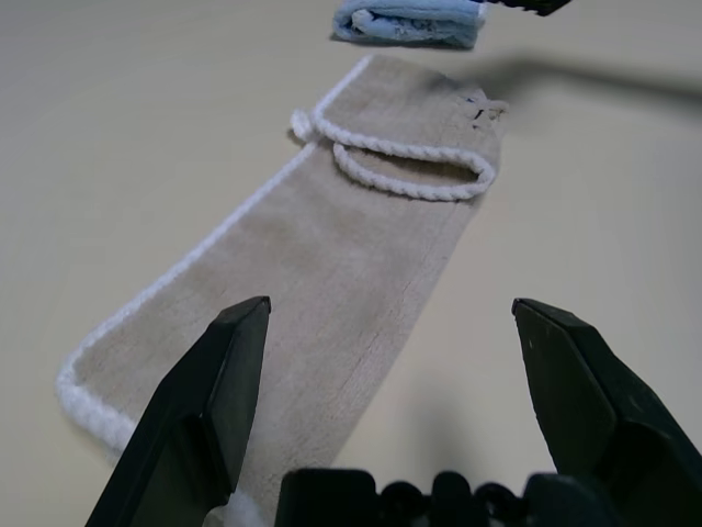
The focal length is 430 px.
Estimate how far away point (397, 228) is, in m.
0.24
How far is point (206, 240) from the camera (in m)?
0.23
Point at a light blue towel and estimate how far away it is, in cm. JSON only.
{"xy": [452, 22], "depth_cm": 39.1}
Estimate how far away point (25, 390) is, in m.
0.17
